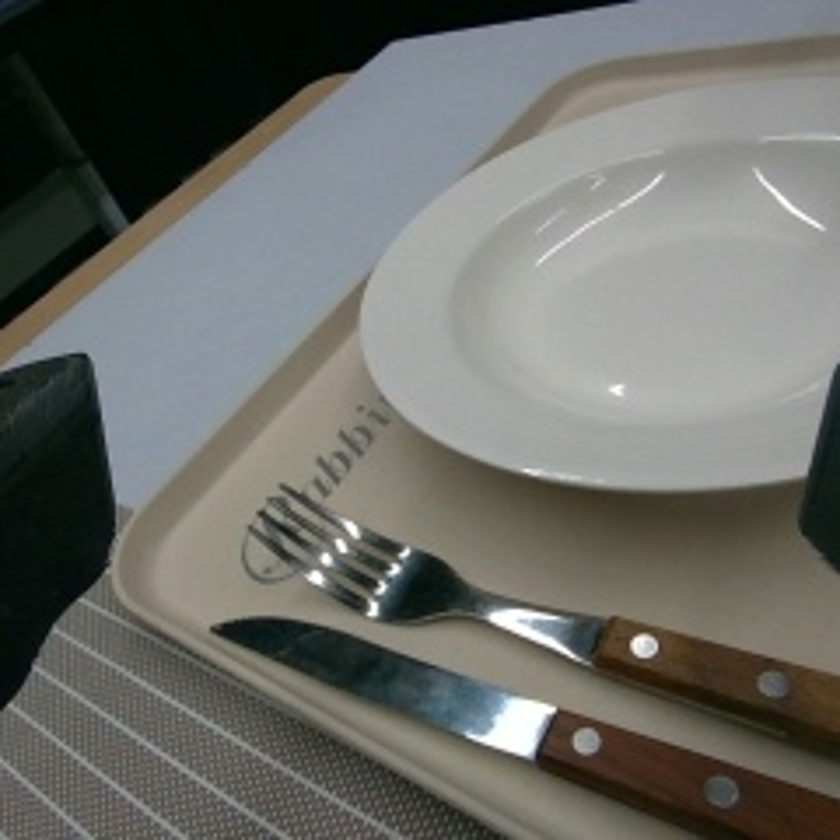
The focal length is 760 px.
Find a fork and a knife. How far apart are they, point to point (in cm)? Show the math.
Fork: pixel (393, 582), depth ≈ 21.7 cm
Knife: pixel (705, 796), depth ≈ 14.4 cm
Offset in the image plane ≈ 6.6 cm
Depth offset = 21.7 - 14.4 = 7.3 cm
Straight-line distance = √(offset in the image plane² + depth offset²) = √(6.6² + 7.3²) = 9.8 cm
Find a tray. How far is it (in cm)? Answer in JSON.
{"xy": [705, 565], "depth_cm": 19.1}
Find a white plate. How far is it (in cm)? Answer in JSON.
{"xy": [750, 232], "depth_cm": 28.5}
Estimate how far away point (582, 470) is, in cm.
18.2
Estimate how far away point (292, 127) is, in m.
0.569
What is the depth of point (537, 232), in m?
0.303
